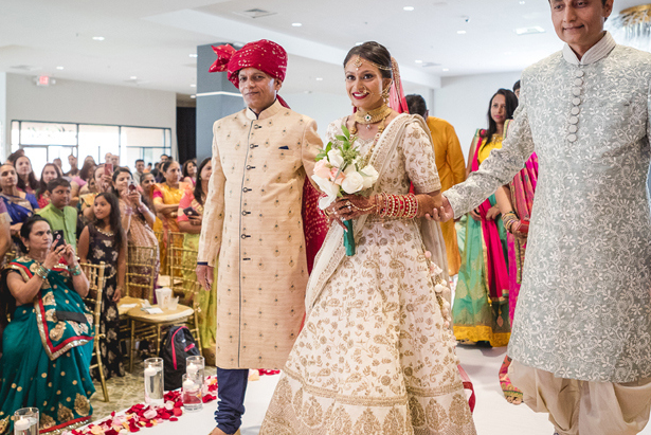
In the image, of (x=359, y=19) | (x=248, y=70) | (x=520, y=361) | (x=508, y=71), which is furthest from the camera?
(x=508, y=71)

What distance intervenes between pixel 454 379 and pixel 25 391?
2.32m

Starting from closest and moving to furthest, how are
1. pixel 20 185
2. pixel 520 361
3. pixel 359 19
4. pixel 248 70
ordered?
1. pixel 520 361
2. pixel 248 70
3. pixel 20 185
4. pixel 359 19

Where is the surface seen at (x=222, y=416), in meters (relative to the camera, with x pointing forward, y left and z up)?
(2.58, 0.41, -0.80)

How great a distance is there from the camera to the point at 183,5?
8.05 meters

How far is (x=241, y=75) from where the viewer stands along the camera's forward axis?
2.52 m

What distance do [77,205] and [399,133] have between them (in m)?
4.93

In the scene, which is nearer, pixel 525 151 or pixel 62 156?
pixel 525 151

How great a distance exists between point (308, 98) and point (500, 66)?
706 cm

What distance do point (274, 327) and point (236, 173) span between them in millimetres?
628

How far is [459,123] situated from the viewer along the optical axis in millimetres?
16942

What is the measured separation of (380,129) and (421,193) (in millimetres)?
257

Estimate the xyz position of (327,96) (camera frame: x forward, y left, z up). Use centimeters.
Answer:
(1988, -8, 381)

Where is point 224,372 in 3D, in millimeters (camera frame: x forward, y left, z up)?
(2535, 397, -613)

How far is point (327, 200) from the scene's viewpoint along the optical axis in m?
1.94

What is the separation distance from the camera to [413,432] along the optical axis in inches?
76.0

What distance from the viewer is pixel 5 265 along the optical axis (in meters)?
3.62

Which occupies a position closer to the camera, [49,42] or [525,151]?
[525,151]

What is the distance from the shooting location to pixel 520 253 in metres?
3.30

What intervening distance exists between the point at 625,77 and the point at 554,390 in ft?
3.19

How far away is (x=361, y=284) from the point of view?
2034mm

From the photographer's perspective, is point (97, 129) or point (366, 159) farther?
point (97, 129)

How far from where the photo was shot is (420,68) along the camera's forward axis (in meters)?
15.3
